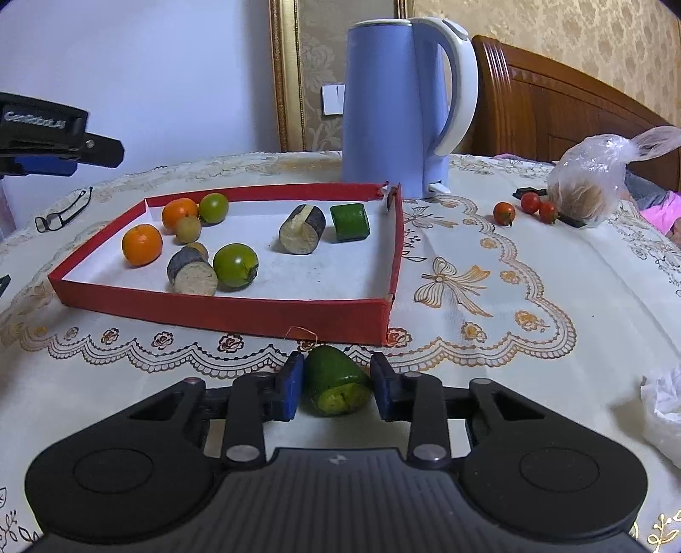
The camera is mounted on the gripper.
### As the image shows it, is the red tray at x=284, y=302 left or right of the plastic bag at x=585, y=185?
left

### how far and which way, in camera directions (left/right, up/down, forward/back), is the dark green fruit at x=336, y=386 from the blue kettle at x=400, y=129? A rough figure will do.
74 mm to the left, 219 mm down, 213 mm back

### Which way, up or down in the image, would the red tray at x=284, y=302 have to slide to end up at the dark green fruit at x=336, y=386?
down

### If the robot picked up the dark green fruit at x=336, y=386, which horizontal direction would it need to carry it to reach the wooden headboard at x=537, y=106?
right

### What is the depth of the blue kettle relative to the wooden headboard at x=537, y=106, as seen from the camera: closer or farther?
closer

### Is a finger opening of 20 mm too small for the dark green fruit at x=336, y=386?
yes

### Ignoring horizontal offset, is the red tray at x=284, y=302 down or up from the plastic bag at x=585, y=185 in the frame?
down

